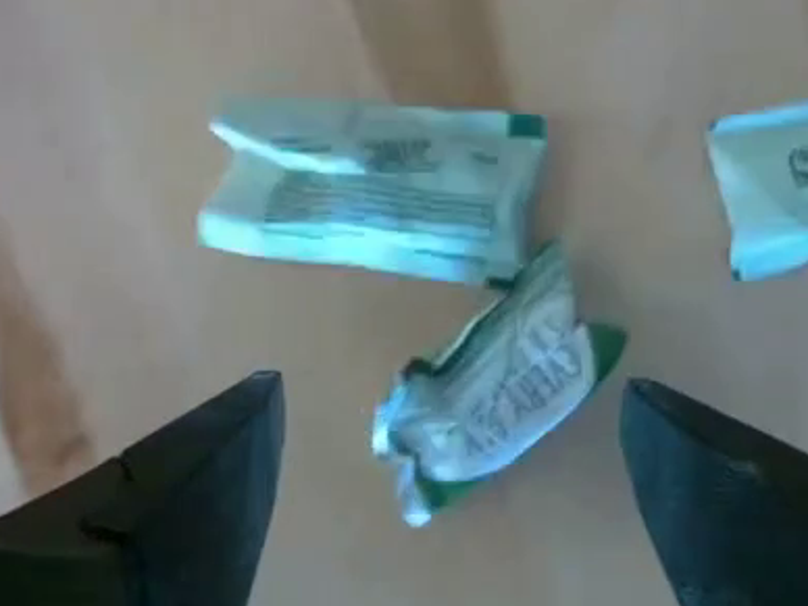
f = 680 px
Relative to the jaws, the side-to-side position of the crumpled packet near (500, 384) is 0.3 inches right.
The forward distance from the fingertips along the approach axis to the crumpled packet near (500, 384) is 0.4 inches.
